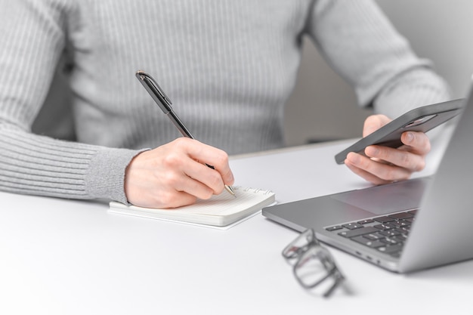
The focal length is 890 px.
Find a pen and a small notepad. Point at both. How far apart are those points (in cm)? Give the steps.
Pen: at (168, 108), depth ≈ 88.4 cm
Small notepad: at (207, 208), depth ≈ 85.5 cm
Offset across the image ≈ 10.5 cm
Depth offset = 88.4 − 85.5 = 2.9 cm
Distance = √(offset across the image² + depth offset²) = √(10.5² + 2.9²) = 10.9 cm
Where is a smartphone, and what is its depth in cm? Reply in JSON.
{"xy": [406, 124], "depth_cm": 84.9}
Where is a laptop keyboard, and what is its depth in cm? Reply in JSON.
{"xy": [379, 231], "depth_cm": 76.4}
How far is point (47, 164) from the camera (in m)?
0.952
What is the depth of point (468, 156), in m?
0.668
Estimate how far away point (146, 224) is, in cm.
83.8
